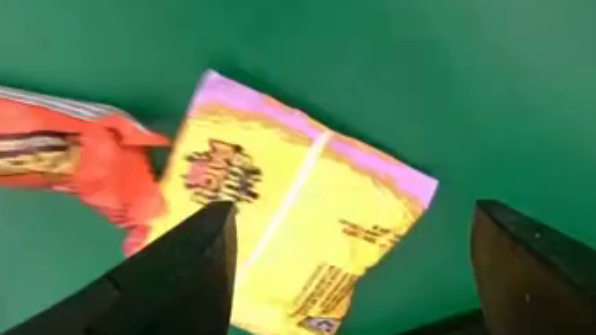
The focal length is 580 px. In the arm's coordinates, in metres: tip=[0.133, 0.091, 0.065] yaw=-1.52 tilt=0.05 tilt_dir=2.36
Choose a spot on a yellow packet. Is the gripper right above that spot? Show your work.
Yellow packet: pixel (280, 228)
Where the gripper would land: (350, 99)
Gap right in the picture ~ -0.021 m
Gap up in the picture ~ -0.041 m
Picture right, in the arm's axes = (cos(yaw), sin(yaw)) = (cos(-1.52), sin(-1.52)) = (0.051, -0.999)
Picture up, in the arm's axes = (-sin(yaw), cos(yaw)) = (0.999, 0.051)
Move = gap right * picture right + gap up * picture up = -0.021 * (0.051, -0.999) + (-0.041) * (0.999, 0.051) = (-0.042, 0.019) m
Target = tip + move = (0.133, 0.091) + (-0.042, 0.019) = (0.091, 0.110) m
Distance to move = sqrt((-0.042)**2 + 0.019**2) = 0.046 m
Lined up (within 0.02 m)? 0.046 >= 0.02, so no
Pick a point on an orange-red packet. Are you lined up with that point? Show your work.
Orange-red packet: pixel (31, 148)
Where the gripper would land: (350, 99)
Gap right in the picture ~ -0.089 m
Gap up in the picture ~ -0.009 m
Picture right, in the arm's axes = (cos(yaw), sin(yaw)) = (cos(-1.52), sin(-1.52)) = (0.051, -0.999)
Picture up, in the arm's axes = (-sin(yaw), cos(yaw)) = (0.999, 0.051)
Move = gap right * picture right + gap up * picture up = -0.089 * (0.051, -0.999) + (-0.009) * (0.999, 0.051) = (-0.014, 0.088) m
Target = tip + move = (0.133, 0.091) + (-0.014, 0.088) = (0.119, 0.179) m
Distance to move = sqrt((-0.014)**2 + 0.088**2) = 0.089 m
Lined up (within 0.02 m)? 0.089 >= 0.02, so no
